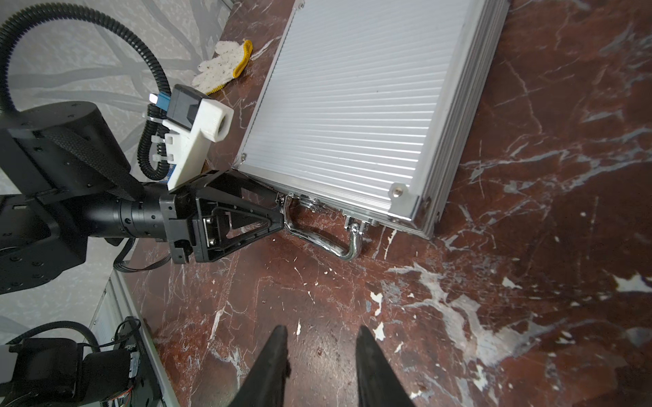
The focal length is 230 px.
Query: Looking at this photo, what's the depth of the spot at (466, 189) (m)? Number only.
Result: 0.173
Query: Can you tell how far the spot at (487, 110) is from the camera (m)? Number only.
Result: 0.179
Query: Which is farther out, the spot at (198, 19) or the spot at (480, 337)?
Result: spot at (198, 19)
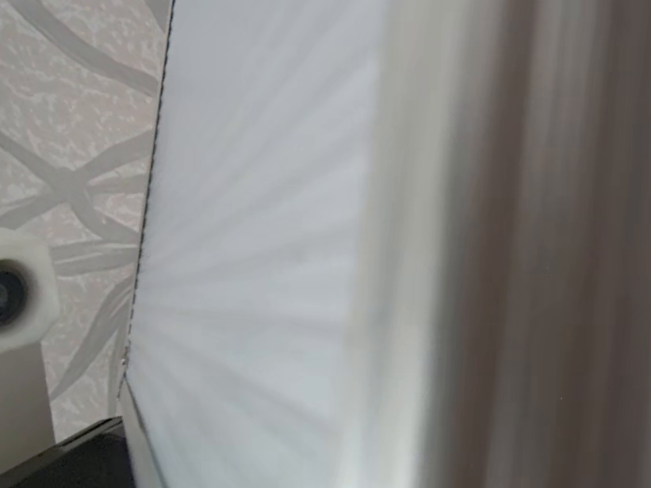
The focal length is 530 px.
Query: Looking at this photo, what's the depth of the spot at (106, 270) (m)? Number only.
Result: 0.663
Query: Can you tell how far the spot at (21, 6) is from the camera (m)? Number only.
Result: 0.656
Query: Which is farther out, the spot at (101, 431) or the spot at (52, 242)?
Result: spot at (52, 242)
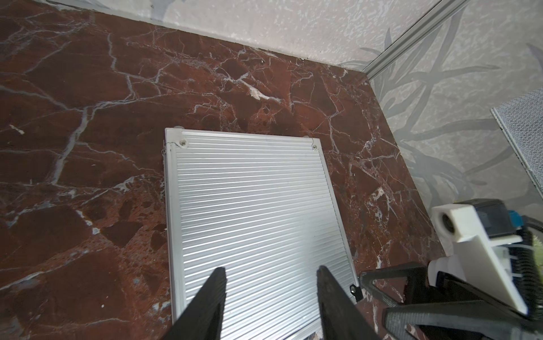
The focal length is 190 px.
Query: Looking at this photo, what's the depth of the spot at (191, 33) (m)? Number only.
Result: 0.310
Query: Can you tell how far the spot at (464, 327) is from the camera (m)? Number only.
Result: 0.142
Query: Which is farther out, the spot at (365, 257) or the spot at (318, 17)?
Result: spot at (318, 17)
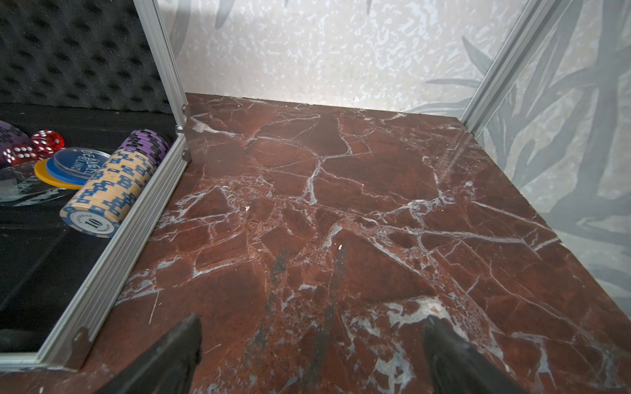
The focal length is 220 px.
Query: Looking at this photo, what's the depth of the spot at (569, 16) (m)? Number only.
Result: 0.302
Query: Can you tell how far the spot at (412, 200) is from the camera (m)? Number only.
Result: 0.264
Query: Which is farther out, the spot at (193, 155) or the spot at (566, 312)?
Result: spot at (193, 155)
